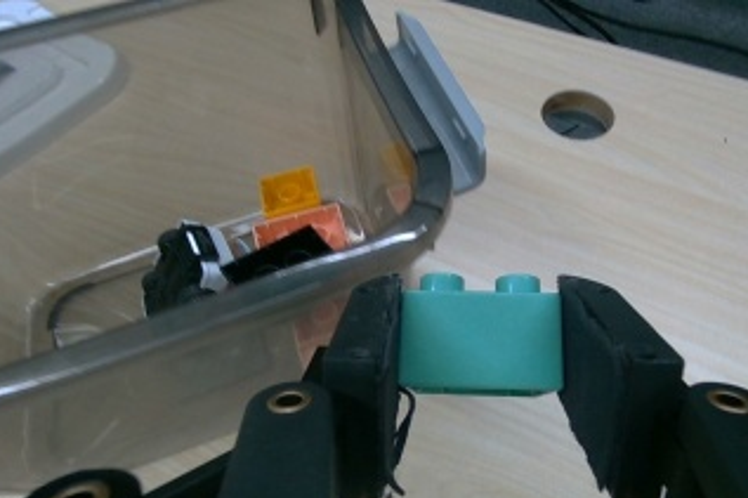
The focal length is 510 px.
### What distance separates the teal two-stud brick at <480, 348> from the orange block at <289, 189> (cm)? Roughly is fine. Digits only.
23

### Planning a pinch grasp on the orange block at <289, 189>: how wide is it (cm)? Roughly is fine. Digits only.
3

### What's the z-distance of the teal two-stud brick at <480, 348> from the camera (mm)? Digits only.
96

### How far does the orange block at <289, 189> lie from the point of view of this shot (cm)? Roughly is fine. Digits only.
29

